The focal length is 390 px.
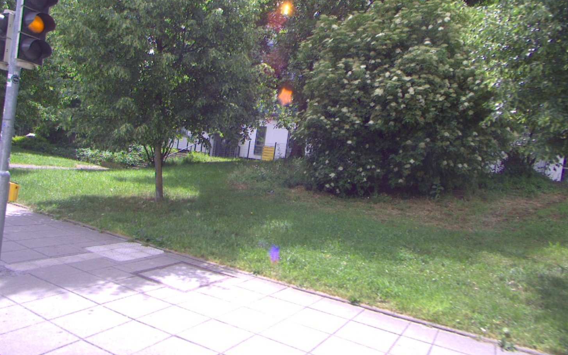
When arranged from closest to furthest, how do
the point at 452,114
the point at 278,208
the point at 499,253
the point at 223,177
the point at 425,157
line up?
the point at 499,253 → the point at 278,208 → the point at 452,114 → the point at 425,157 → the point at 223,177

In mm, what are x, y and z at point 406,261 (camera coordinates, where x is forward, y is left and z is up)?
(6264, -1955, -1293)

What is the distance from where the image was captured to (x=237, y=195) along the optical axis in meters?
11.7

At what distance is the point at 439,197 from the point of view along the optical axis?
11.6 metres

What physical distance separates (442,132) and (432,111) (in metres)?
0.64

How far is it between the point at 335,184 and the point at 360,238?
4534mm

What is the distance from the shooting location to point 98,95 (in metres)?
7.96

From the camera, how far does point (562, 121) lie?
468 centimetres

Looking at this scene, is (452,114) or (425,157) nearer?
(452,114)

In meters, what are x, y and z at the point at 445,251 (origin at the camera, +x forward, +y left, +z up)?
(6.74, -2.75, -1.23)

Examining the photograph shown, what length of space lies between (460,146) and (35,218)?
10349mm

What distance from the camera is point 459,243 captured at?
7.61m

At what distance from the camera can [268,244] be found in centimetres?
657

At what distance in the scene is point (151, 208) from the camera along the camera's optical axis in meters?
8.87

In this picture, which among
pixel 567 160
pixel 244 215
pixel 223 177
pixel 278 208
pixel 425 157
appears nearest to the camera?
pixel 567 160

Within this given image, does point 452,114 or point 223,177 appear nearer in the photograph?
point 452,114

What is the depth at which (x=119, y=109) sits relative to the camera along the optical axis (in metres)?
7.29

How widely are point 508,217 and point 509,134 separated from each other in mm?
2469

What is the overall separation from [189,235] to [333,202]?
525 cm

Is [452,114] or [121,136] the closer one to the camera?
[121,136]

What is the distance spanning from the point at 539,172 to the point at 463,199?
15.5ft

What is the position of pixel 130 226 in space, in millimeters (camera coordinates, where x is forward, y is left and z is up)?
(7160, 2920, -886)

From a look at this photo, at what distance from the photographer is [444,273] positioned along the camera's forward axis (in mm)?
5654
